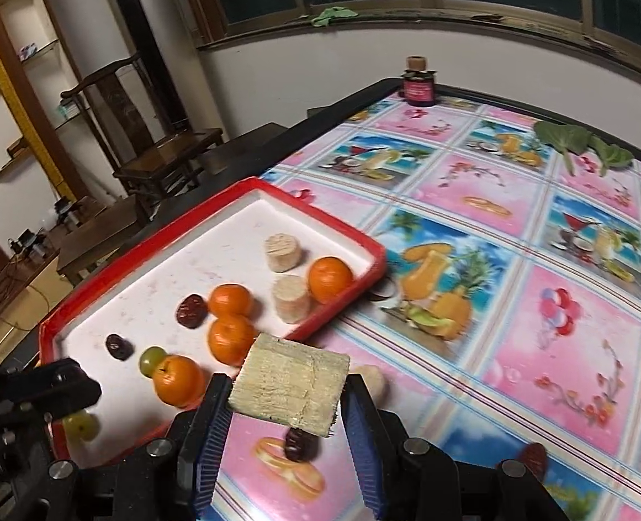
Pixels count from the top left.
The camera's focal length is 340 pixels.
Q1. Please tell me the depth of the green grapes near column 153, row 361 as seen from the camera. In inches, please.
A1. Roughly 8.8 in.

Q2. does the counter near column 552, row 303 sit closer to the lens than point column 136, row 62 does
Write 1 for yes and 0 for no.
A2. 1

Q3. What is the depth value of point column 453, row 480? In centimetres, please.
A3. Roughly 6.1 cm.

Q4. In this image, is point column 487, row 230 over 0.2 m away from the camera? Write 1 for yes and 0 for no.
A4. 1

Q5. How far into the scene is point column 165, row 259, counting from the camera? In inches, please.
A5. Roughly 13.6 in.

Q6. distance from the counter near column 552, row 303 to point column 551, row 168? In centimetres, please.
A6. Roughly 23.7 cm.

